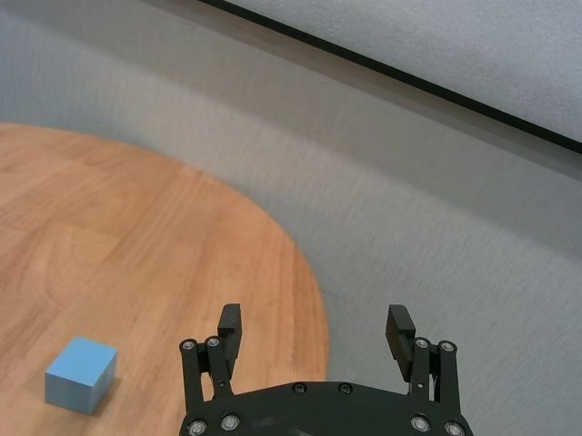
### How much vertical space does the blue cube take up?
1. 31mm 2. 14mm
1. 31mm

